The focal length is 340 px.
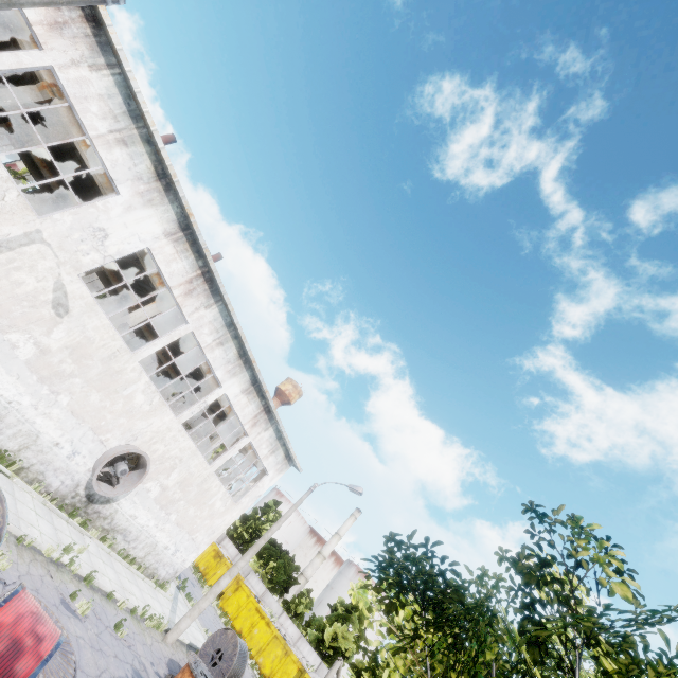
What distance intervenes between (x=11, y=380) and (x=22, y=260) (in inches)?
165

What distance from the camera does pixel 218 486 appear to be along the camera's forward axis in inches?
779

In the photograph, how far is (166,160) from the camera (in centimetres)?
1270

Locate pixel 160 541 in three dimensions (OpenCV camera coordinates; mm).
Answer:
(-9478, 10772, 18000)

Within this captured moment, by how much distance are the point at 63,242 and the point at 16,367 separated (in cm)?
460

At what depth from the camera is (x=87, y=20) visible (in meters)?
10.5

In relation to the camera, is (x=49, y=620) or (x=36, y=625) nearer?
(x=36, y=625)

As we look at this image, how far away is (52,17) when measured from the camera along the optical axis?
993 centimetres

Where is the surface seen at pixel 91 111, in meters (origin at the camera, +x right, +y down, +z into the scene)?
(-8.12, -7.46, 11.13)

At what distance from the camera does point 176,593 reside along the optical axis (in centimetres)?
2098

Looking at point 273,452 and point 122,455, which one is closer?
point 122,455

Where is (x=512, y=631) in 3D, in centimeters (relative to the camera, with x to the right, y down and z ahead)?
(213, 359, 416)

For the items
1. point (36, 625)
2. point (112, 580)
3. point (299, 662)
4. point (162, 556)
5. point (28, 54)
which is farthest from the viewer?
point (299, 662)

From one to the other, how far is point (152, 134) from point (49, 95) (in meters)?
3.80

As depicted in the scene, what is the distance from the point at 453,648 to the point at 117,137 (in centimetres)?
1662

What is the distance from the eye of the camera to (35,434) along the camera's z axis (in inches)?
498

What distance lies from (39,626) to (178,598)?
21.6 meters

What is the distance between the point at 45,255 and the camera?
11.4 m

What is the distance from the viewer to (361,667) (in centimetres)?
3419

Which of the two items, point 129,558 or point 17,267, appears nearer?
point 17,267

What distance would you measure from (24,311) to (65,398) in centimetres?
357

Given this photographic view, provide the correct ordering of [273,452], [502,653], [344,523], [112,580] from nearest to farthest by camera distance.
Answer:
[502,653] < [112,580] < [273,452] < [344,523]

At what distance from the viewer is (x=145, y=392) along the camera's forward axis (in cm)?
1512
